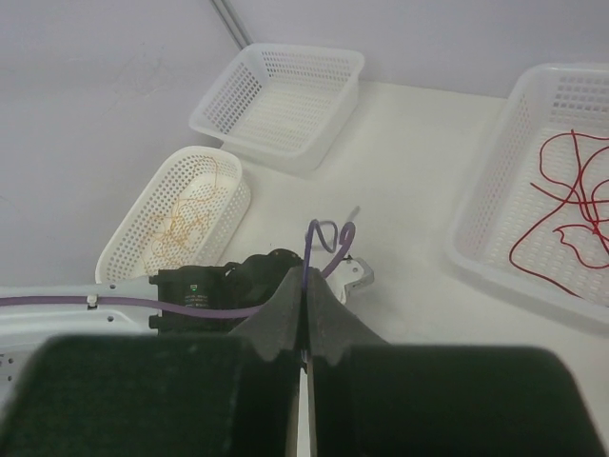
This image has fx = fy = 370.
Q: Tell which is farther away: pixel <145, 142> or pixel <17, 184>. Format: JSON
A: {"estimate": "pixel <145, 142>"}
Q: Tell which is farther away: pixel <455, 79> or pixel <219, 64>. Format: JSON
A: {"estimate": "pixel <219, 64>"}
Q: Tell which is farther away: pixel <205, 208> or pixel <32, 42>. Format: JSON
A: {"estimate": "pixel <205, 208>"}
